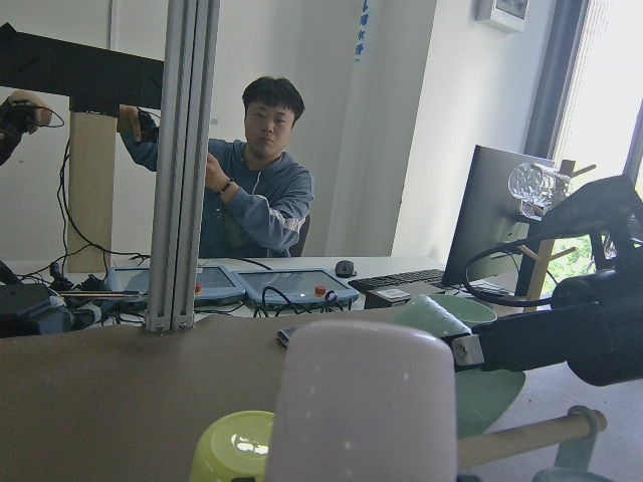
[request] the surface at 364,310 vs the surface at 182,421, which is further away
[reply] The surface at 364,310.
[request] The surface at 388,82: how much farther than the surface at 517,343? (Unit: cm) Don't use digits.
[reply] Two hundred fifteen centimetres.
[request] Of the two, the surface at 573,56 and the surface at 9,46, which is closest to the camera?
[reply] The surface at 9,46.
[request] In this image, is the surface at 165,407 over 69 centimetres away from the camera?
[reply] No.
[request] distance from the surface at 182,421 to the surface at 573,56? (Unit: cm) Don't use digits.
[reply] Three hundred five centimetres.
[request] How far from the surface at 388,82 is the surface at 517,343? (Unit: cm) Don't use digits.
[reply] Two hundred thirty-five centimetres.
